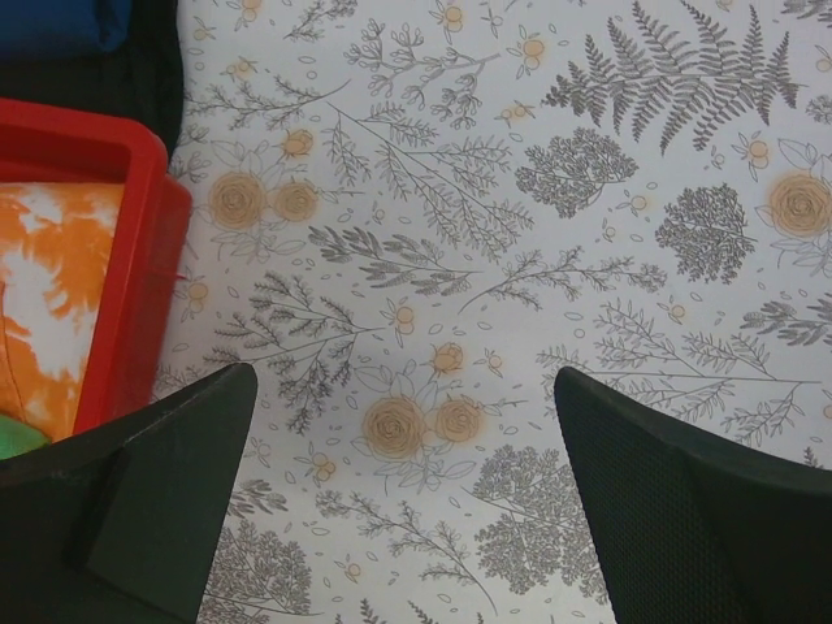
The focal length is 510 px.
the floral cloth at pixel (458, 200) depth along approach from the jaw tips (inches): 7.3
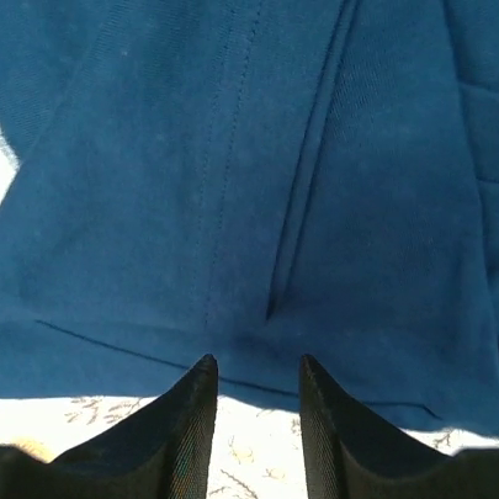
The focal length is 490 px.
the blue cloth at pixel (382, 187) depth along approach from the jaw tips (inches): 1.2
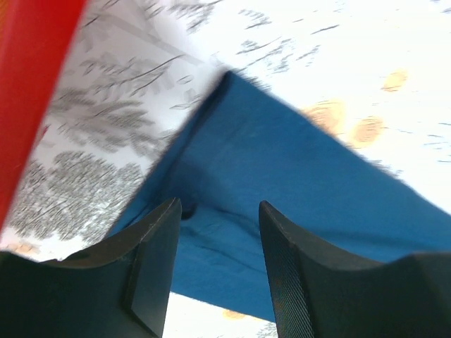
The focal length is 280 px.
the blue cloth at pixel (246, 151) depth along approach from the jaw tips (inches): 1.9
